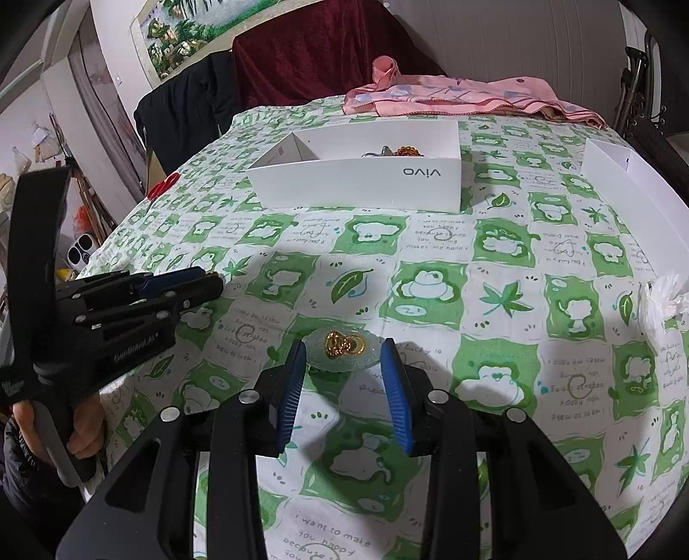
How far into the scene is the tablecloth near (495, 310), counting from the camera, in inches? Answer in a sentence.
Along the camera's viewing axis, the tablecloth near (495, 310) is 4.8 in out.

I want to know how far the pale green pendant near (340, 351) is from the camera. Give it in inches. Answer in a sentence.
In camera coordinates, the pale green pendant near (340, 351) has a depth of 5.1 in.

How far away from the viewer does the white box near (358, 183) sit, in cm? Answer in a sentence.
The white box near (358, 183) lies at roughly 19.4 cm from the camera.

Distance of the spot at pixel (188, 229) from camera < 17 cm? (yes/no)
no

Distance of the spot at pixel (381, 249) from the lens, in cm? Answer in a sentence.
The z-distance from the camera to the spot at pixel (381, 249) is 17.1 cm.

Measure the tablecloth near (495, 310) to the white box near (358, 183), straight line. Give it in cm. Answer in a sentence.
The estimated distance from the white box near (358, 183) to the tablecloth near (495, 310) is 13.4 cm.

